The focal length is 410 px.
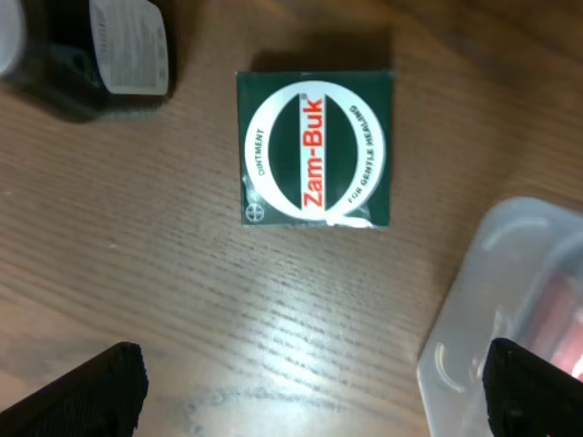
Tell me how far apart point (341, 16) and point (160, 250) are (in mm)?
139

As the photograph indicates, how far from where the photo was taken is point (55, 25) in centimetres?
10.7

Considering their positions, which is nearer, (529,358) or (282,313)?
(529,358)

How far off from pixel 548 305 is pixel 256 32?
189 mm

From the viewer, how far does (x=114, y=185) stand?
0.202 meters

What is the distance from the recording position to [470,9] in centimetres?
16.6

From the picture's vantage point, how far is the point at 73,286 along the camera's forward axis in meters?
0.219

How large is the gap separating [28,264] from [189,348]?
0.312ft

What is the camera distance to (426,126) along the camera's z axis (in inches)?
7.10

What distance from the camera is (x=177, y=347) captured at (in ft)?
0.732

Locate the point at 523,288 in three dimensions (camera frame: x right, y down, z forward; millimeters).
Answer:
(114, 34, 195)

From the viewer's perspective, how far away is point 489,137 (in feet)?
0.588

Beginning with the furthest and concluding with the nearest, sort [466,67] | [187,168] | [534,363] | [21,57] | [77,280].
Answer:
[77,280]
[187,168]
[466,67]
[21,57]
[534,363]

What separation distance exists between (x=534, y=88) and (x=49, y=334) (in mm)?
273

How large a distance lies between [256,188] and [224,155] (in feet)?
0.113

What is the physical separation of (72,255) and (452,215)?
192mm

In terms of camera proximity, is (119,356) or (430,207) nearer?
(119,356)

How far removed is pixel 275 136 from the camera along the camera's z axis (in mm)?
162

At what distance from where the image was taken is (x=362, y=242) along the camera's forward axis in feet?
0.649

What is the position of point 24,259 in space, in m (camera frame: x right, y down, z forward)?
(-0.140, 0.021, 0.217)

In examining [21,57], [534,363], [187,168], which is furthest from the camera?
[187,168]

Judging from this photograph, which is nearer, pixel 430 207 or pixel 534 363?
pixel 534 363

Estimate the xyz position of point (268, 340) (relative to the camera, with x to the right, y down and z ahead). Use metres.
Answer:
(-0.012, 0.065, 0.217)
